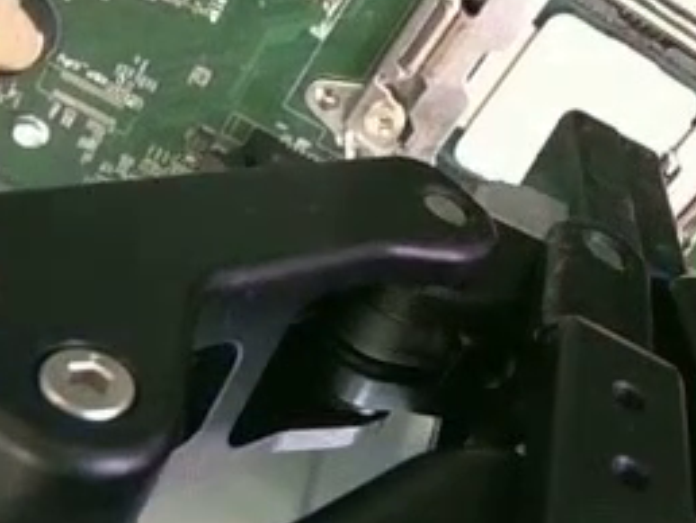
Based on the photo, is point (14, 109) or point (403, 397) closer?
point (403, 397)

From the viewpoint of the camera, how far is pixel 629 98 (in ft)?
0.722

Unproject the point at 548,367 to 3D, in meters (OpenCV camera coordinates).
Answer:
(0.018, 0.009, 0.092)

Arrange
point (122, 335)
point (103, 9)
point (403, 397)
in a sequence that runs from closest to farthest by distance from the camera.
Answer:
1. point (122, 335)
2. point (403, 397)
3. point (103, 9)

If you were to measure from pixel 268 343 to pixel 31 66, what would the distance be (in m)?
0.170

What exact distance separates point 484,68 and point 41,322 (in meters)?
0.160

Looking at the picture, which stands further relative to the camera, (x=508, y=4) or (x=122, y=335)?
(x=508, y=4)

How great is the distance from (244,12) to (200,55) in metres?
0.015

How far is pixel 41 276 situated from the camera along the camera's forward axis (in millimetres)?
81

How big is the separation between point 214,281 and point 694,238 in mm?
178

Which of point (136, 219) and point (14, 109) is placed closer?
point (136, 219)

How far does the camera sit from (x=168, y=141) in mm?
256

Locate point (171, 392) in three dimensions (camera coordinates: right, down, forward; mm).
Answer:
(-12, 9, 77)

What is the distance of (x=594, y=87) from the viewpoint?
0.220 m

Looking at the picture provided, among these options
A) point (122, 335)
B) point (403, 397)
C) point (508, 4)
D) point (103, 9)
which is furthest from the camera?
point (103, 9)

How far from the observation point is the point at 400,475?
0.275 feet

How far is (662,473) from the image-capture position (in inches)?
3.23

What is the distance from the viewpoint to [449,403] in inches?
4.46

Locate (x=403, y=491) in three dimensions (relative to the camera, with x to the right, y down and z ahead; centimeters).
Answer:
(0.4, 1.7, 8.2)

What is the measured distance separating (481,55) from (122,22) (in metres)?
0.078

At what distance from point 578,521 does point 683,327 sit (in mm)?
47

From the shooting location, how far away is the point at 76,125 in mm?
257

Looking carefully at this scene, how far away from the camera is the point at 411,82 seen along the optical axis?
0.231 metres
